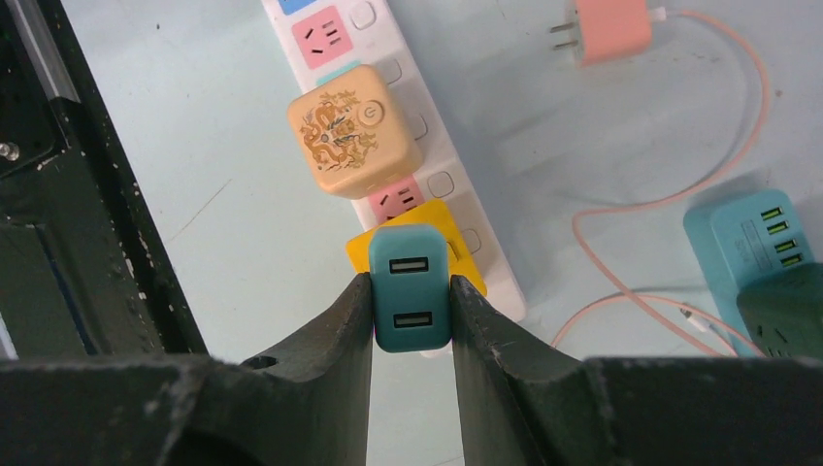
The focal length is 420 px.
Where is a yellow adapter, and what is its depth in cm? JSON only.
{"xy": [433, 209], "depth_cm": 21.9}
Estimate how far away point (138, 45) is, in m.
0.328
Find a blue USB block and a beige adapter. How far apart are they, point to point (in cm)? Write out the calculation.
Blue USB block: pixel (407, 248), depth ≈ 13.6 cm
Beige adapter: pixel (346, 120), depth ≈ 22.2 cm
Difference across the image ≈ 7.3 cm
Depth difference = 22.2 − 13.6 = 8.6 cm
Total distance = √(difference across the image² + depth difference²) = √(7.3² + 8.6²) = 11.3 cm
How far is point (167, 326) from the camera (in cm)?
33.2
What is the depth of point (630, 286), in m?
0.294
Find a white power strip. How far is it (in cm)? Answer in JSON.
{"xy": [338, 34], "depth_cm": 28.1}
